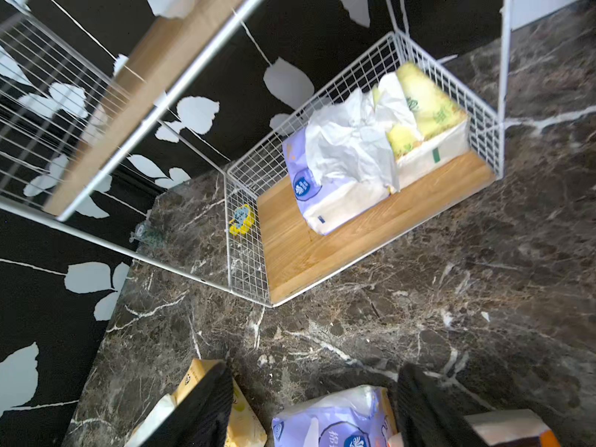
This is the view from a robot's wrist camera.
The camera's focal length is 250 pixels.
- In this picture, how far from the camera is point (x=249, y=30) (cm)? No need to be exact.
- About 38 cm
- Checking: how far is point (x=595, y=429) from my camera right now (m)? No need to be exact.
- About 0.15 m
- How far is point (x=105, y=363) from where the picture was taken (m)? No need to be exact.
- About 0.54 m
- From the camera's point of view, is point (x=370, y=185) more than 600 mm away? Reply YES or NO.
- NO
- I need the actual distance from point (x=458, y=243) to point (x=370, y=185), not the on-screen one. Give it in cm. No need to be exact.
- About 11 cm
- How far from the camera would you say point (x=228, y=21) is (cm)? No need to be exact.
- About 12 cm
